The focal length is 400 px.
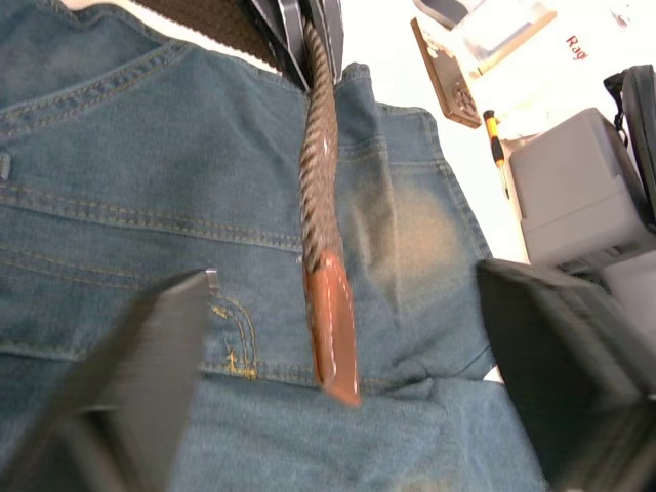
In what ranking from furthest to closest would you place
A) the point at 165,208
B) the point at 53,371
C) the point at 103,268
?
the point at 165,208, the point at 103,268, the point at 53,371

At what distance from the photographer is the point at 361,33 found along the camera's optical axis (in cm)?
46.4

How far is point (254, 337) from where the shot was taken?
0.750ft

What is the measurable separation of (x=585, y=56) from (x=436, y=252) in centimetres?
34.8

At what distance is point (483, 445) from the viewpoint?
29.5 centimetres

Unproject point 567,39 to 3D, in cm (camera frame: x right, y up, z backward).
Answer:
(29.4, 25.0, -49.3)

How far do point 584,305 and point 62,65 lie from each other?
27.1cm

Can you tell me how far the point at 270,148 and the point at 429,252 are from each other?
17.0 cm

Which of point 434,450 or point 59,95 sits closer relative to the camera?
point 59,95

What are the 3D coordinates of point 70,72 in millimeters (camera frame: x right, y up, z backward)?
(-145, 96, -226)

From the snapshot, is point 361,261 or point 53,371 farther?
point 361,261

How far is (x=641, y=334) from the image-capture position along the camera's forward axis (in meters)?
0.062

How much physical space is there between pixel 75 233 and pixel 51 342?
0.054 metres

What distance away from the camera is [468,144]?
0.513m

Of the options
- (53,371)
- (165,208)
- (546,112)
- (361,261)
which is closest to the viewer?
(53,371)

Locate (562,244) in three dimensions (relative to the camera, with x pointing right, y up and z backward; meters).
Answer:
(0.269, -0.002, -0.463)

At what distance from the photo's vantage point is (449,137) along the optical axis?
488mm

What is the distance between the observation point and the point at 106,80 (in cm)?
23.3

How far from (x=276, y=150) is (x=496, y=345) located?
0.241 metres

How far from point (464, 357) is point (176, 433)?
0.942 feet

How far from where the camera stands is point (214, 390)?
19.9cm

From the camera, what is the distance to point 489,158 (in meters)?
0.536

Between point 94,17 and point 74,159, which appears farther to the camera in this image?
point 94,17
